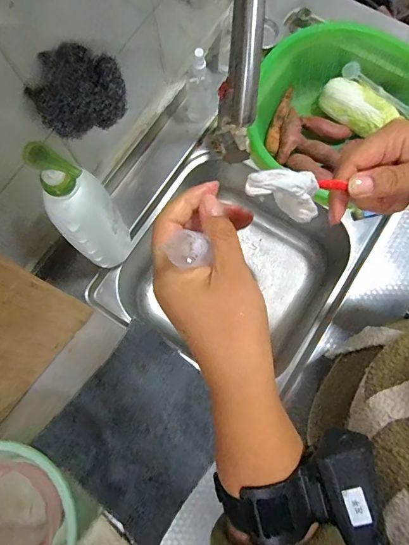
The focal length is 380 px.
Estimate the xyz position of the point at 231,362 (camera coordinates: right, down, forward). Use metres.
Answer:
(0.016, 0.055, 0.230)

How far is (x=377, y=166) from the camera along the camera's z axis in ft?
0.90

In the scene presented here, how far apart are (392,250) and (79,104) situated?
21.37 inches

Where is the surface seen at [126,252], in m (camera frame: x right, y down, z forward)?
(-0.136, -0.035, 0.658)

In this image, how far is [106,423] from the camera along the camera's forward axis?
588 millimetres

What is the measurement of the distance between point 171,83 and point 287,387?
57.5 cm

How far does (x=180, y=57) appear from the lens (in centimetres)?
64.7

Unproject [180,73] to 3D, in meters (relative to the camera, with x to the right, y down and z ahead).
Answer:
(-0.044, -0.357, 0.677)

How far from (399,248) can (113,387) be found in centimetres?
53.3

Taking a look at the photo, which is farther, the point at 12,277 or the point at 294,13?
the point at 294,13

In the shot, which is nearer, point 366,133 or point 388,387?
point 388,387

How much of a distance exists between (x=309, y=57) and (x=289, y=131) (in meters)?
0.17

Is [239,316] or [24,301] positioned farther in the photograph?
[24,301]

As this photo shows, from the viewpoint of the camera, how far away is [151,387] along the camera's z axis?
1.991 ft

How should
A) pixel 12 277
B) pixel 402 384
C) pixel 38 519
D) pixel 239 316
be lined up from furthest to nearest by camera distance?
pixel 38 519 > pixel 12 277 > pixel 402 384 > pixel 239 316

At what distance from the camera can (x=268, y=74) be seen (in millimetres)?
780

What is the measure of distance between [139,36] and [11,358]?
1.666ft

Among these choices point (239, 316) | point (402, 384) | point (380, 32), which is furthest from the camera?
point (380, 32)

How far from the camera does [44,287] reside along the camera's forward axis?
494 millimetres

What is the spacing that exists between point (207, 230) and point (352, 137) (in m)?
0.70

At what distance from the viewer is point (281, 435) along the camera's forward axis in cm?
23.6

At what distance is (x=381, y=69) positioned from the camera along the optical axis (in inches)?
29.94

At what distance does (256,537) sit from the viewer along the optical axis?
232mm
